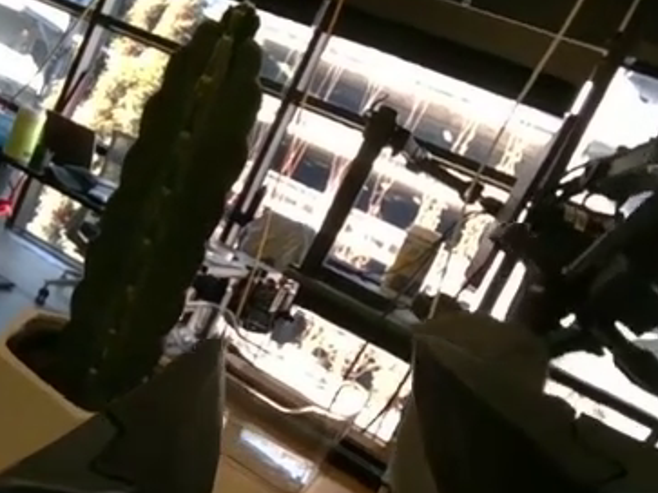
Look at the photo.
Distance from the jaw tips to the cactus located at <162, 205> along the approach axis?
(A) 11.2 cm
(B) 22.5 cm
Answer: (B) 22.5 cm
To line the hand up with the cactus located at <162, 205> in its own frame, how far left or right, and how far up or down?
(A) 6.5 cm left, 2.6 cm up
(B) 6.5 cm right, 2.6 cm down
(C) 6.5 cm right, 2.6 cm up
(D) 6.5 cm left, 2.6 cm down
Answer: (D) 6.5 cm left, 2.6 cm down
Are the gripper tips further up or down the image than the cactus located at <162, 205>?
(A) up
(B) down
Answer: (B) down
